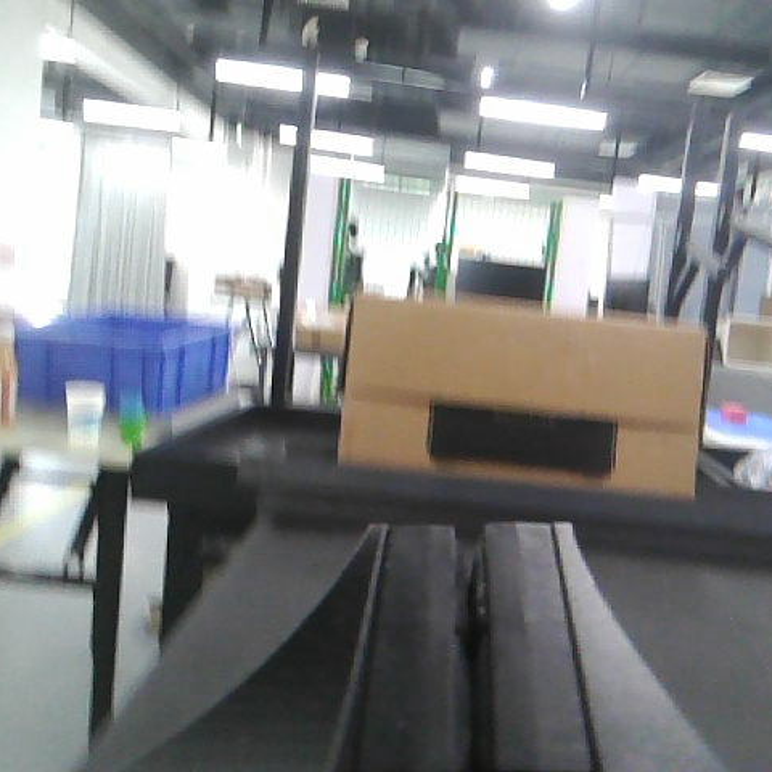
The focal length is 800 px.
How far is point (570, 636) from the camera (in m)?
0.082
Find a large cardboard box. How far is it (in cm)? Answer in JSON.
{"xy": [484, 390], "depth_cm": 98.1}
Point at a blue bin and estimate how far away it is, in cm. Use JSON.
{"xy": [163, 361], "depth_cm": 145.9}
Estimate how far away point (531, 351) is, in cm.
98.2
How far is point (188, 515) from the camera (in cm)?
139.6
